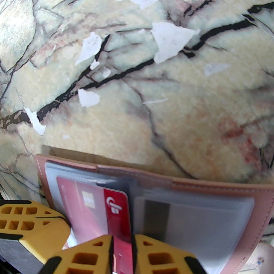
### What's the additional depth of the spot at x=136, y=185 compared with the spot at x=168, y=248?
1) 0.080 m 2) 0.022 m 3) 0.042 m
2

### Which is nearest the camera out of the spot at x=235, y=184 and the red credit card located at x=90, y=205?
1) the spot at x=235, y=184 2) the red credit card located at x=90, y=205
1

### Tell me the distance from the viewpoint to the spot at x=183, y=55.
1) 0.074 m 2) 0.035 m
1

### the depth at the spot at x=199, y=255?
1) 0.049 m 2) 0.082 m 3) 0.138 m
2

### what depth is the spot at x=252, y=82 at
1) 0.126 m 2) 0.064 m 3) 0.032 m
2

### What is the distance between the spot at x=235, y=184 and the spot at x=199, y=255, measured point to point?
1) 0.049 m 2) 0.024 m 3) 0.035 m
1

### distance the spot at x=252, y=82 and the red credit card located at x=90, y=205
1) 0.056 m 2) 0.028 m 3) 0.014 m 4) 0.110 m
4

